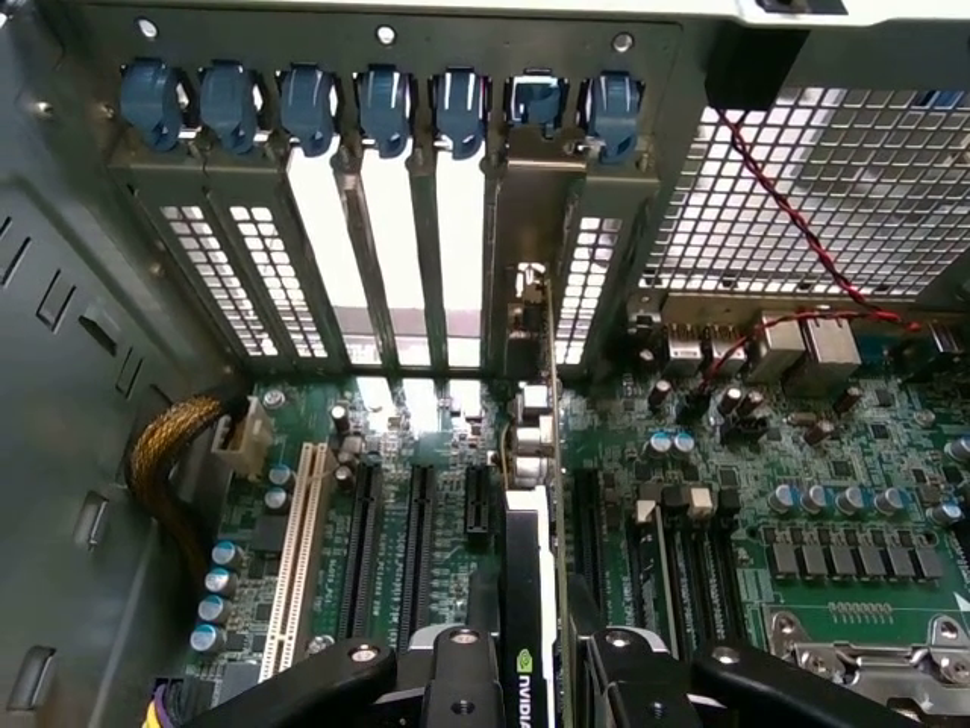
If the robot picked up the large green motherboard at (864, 569), which horizontal direction would it need to carry it to reach the blue latch at (149, 84)? Format: JSON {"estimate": "left"}
With the perforated grille at (187, 220) as the reference, is the large green motherboard at (864, 569) to its left or right in the image? Format: JSON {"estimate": "right"}
Given the large green motherboard at (864, 569), is the perforated grille at (187, 220) down or up from it in the picture? Format: JSON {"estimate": "up"}
From what you can see on screen, is the perforated grille at (187, 220) up or down from the blue latch at (149, 84)? Format: JSON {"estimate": "down"}
